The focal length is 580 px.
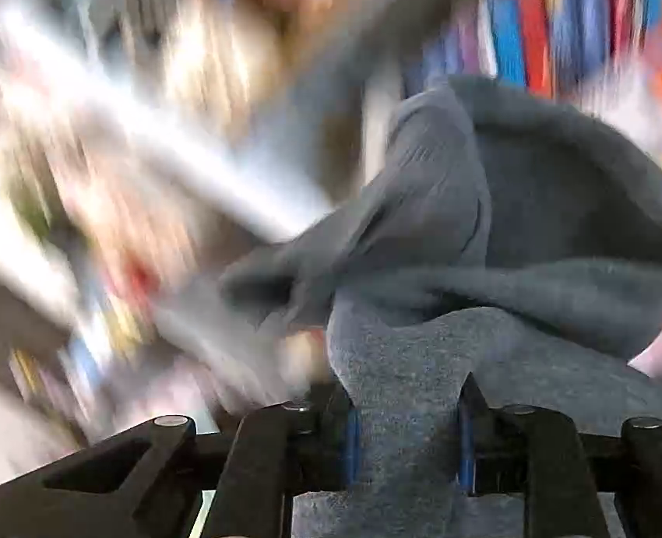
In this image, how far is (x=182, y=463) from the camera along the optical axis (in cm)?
8.4

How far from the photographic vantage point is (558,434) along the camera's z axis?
0.271 ft

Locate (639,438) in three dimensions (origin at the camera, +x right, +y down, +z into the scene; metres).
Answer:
(0.046, 0.027, 0.077)

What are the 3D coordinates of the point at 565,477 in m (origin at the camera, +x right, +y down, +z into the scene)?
(0.031, 0.028, 0.070)

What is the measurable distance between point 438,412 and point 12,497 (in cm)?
8.9

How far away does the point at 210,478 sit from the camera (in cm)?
8.9

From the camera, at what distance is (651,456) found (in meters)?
0.07

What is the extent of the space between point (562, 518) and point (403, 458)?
0.206ft

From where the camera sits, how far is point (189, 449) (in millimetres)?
88

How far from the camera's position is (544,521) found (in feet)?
0.20

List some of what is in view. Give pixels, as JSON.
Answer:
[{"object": "grey garment", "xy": [501, 232]}, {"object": "cloth", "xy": [579, 297]}]

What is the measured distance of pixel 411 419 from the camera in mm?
124

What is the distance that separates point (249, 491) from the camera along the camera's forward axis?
0.07 m
